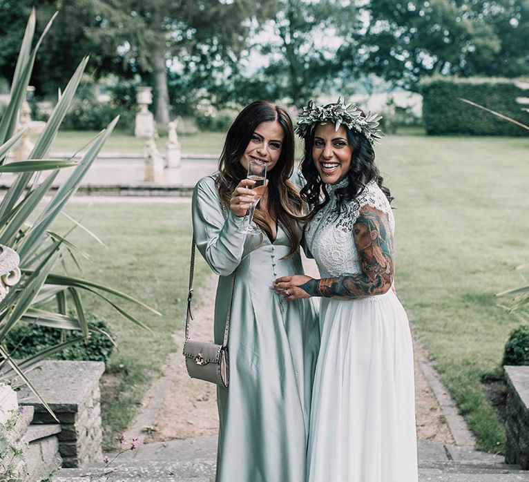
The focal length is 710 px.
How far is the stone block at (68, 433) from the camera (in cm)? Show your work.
Opposite edges: (58, 434), (77, 433)
Physical size ≈ 8.6 cm
Size in pixels = √((77 - 58)² + (434 - 433)²) = 19 px
Distance from the camera = focal length · physical size / size in pixels = 710 · 8.6 / 19 = 321.4 cm
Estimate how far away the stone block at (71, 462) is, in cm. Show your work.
Opposite edges: (61, 462), (79, 462)
Physical size ≈ 8.1 cm
Size in pixels = 79 - 61 = 18 px
Distance from the camera = focal length · physical size / size in pixels = 710 · 8.1 / 18 = 319.5 cm
